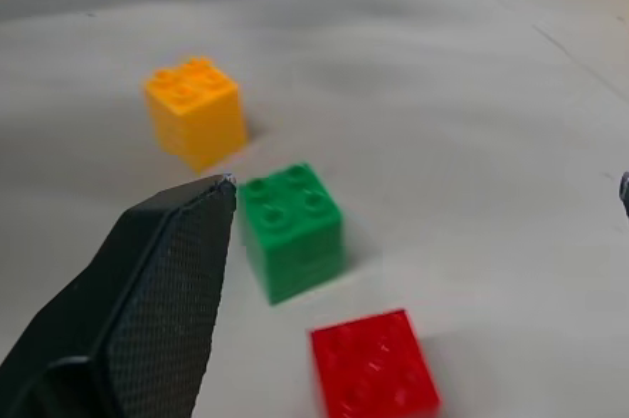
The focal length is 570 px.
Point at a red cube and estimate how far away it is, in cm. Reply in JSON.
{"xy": [373, 386], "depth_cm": 15.2}
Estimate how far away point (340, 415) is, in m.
0.146
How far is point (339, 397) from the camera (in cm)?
14.9
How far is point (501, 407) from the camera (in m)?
0.174
